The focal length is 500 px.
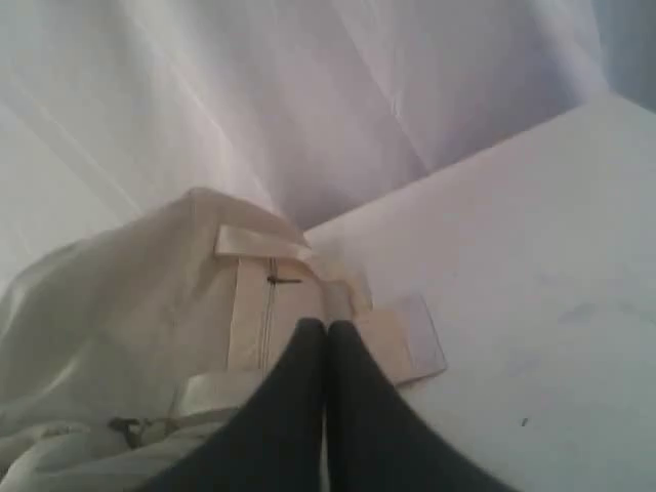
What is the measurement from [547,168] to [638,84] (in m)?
0.271

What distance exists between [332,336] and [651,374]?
330 mm

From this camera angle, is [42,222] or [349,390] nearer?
[349,390]

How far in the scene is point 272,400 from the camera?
81 mm

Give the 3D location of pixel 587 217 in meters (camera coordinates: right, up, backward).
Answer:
(0.255, 0.007, -0.498)

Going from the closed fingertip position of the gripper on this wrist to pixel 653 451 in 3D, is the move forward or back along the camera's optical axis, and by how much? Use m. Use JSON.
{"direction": "forward", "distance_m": 0.184}

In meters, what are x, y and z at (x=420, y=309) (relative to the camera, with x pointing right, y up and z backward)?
(0.095, -0.085, -0.509)

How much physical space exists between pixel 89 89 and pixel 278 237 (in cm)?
42.8

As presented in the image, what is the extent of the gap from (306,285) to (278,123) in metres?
0.338

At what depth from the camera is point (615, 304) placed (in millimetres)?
400

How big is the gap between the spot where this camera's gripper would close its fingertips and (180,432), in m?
0.272

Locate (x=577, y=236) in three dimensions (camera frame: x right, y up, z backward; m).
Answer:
(0.239, -0.011, -0.484)

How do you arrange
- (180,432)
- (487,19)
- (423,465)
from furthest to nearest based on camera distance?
1. (487,19)
2. (180,432)
3. (423,465)

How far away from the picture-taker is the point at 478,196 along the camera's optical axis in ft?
2.065

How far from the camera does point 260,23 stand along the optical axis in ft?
2.400

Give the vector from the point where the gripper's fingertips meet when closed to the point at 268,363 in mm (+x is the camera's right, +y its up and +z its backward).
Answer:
(-49, -85, -305)

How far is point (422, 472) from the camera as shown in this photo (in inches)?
2.49

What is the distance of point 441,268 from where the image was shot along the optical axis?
1.800 feet

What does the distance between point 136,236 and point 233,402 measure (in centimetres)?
26.9

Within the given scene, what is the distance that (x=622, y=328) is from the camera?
38.1 cm

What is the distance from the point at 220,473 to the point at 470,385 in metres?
0.381

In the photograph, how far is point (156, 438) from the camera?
1.179ft

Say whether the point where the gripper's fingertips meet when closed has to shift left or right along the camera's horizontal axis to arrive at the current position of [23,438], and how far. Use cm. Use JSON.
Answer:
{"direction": "left", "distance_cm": 20.1}

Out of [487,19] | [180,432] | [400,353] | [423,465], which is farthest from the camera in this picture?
[487,19]

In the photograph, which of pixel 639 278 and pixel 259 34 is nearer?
pixel 639 278

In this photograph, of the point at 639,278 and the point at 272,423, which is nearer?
the point at 272,423

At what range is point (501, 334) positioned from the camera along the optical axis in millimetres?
434
